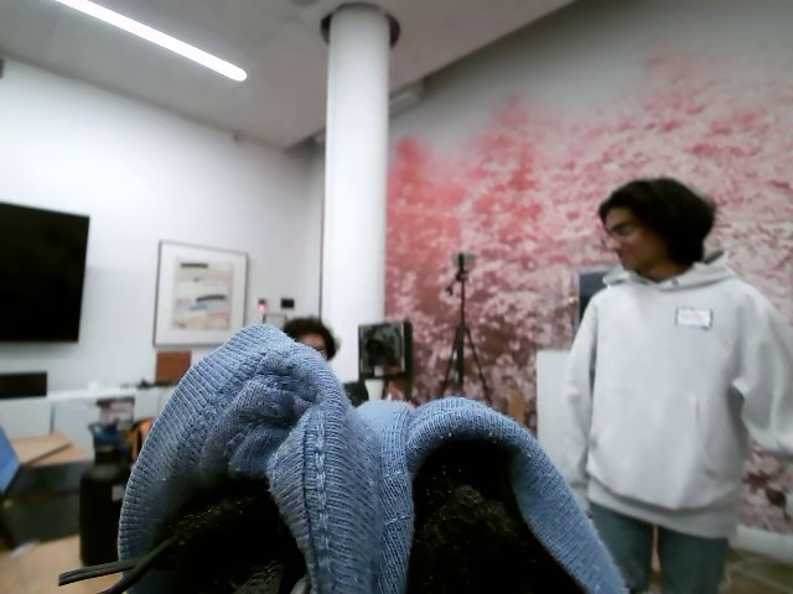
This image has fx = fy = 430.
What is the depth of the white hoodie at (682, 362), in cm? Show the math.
Real span ≈ 54.9 cm
Opposite edges: (670, 527), (689, 269)
Apparent span = √((689 - 670)² + (527 - 269)²) = 259 px
Distance = focal length · real span / apparent span = 430 · 54.9 / 259 = 91.1 cm
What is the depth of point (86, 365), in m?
3.056
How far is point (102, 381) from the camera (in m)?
3.127
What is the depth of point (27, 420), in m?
2.762
